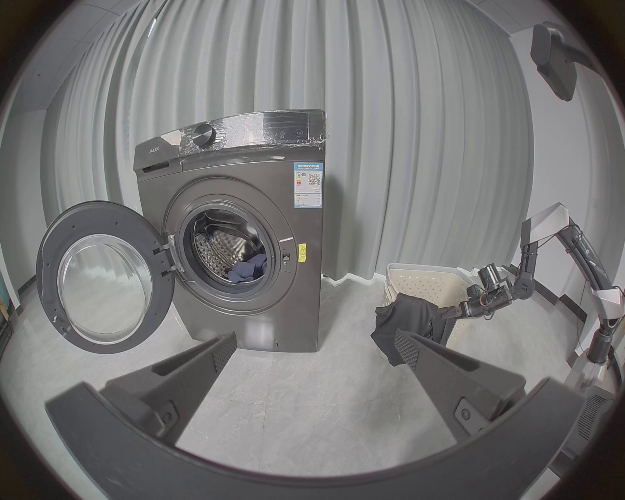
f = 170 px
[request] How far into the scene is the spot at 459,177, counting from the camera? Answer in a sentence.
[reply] It's roughly 34.4 in from the lens.
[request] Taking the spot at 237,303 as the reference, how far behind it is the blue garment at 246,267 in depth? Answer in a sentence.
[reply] The blue garment at 246,267 is 3.6 in farther back.
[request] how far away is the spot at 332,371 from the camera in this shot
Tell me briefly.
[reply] Close to 22.8 in.
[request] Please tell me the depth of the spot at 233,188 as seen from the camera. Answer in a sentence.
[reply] The camera is 15.6 in from the spot at 233,188.
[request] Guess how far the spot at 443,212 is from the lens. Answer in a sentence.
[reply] The depth is 39.8 in.
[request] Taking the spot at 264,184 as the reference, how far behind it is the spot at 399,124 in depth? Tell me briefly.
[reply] Around 16.1 in deeper.
